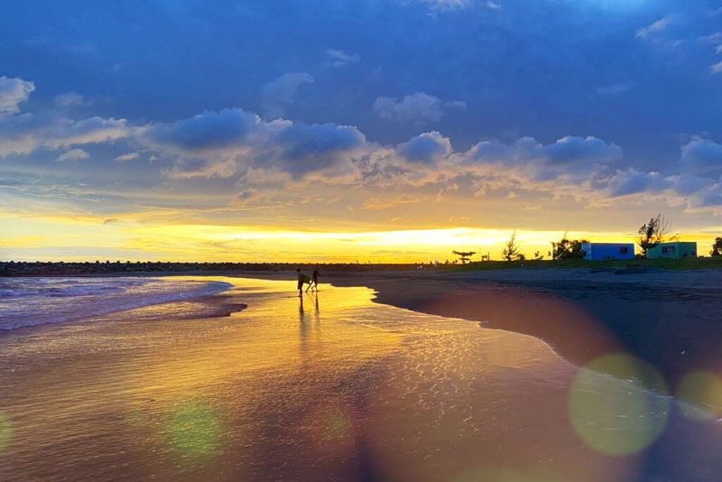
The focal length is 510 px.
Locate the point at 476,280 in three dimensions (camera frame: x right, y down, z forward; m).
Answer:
(12.04, 4.11, 53.44)

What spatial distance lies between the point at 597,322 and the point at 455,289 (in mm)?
22408

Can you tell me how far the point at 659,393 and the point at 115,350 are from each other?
1374 centimetres

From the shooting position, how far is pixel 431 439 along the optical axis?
7195mm

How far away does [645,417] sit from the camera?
26.4 ft

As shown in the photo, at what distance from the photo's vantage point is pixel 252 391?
9.97m

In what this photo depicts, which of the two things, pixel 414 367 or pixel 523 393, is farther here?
pixel 414 367

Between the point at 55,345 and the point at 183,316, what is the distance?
962 cm

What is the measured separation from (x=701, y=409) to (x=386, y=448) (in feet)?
17.7

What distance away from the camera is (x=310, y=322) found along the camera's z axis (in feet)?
72.1

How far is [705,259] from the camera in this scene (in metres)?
54.5

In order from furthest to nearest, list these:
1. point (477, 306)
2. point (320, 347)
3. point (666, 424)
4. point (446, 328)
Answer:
point (477, 306)
point (446, 328)
point (320, 347)
point (666, 424)

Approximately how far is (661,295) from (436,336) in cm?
1256

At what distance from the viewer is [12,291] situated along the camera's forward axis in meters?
44.8

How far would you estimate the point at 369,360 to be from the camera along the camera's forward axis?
13.0 meters

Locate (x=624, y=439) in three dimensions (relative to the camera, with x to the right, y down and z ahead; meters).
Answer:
(3.67, 2.76, 7.12)

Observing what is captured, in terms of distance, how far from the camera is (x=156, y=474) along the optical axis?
6066mm

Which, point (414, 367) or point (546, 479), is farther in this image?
point (414, 367)

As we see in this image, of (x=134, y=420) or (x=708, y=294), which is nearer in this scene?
(x=134, y=420)

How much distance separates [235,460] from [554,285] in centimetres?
3396

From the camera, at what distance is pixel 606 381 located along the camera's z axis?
10.4m

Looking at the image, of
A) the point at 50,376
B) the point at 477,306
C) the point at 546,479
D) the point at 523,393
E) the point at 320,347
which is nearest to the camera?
the point at 546,479

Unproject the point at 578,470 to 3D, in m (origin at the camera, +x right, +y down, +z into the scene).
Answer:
(2.59, 2.74, 6.09)
